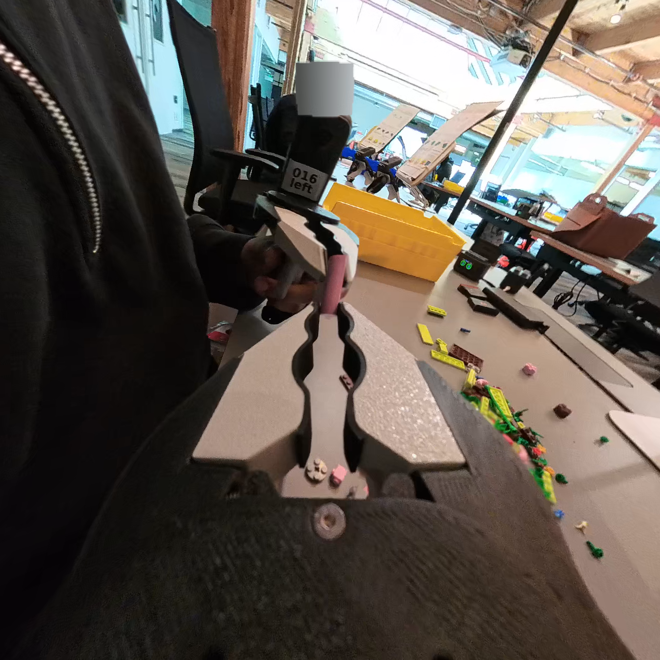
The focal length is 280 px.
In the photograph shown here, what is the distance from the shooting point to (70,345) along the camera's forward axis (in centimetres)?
14.5

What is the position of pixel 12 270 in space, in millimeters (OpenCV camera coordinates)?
(-123, -23, 107)

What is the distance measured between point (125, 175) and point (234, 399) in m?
0.209

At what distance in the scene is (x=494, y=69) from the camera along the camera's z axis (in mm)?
4833

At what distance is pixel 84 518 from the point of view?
0.136 metres

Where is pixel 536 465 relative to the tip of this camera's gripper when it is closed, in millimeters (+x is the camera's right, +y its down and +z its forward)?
(206, 150, 123)

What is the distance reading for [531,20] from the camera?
4.244 m

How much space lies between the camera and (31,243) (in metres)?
0.115

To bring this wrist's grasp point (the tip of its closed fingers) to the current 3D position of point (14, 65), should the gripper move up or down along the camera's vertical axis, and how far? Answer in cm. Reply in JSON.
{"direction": "up", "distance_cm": 8.8}

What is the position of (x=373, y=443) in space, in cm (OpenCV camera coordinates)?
(1.1, 2.8, 6.8)

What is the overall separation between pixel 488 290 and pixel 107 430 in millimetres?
698

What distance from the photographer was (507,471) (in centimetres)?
6.2

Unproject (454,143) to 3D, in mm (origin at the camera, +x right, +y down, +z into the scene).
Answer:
(543, -816, 1209)

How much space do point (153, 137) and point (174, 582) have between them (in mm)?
280

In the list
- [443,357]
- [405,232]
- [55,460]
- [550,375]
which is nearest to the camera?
[55,460]

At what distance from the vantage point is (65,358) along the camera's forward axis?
142 mm

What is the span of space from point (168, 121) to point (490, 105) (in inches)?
209.05

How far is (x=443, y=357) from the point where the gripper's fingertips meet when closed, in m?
0.284

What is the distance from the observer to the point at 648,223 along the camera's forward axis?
1.831m

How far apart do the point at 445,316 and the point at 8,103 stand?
0.519m

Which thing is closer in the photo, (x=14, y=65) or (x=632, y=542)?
(x=14, y=65)

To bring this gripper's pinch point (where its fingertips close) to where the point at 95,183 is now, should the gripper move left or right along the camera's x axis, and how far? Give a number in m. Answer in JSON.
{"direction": "left", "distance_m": 0.125}

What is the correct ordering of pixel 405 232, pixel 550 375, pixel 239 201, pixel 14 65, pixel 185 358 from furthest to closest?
pixel 239 201, pixel 405 232, pixel 550 375, pixel 185 358, pixel 14 65

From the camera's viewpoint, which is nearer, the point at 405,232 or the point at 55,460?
the point at 55,460

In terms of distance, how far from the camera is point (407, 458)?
64mm

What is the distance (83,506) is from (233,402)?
129mm

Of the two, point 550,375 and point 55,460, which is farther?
point 550,375
